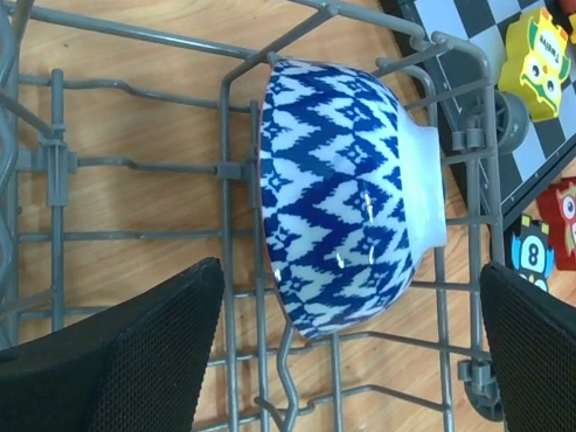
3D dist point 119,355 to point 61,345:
0.9 cm
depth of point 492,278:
12.7 cm
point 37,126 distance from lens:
17.6 cm
